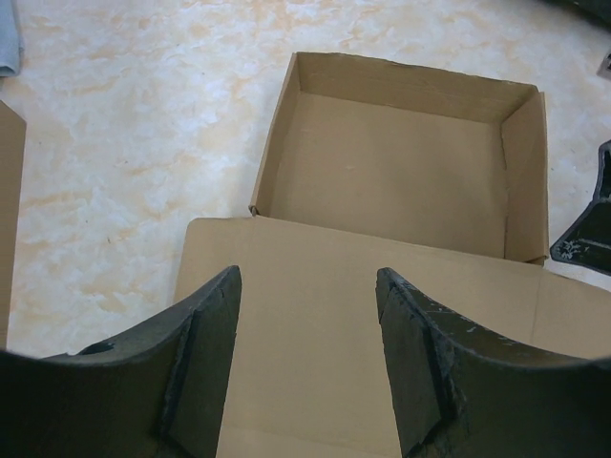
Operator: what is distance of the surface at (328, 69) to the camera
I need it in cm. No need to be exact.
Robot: 41 centimeters
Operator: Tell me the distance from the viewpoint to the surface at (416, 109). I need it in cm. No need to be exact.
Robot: 44 centimeters
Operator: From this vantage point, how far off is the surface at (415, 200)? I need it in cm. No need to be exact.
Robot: 40 centimeters
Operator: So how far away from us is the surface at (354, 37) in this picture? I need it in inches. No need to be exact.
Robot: 19 inches
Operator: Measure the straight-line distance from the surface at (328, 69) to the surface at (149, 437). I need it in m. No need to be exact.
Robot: 0.40 meters
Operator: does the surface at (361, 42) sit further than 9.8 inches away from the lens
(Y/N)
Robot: Y
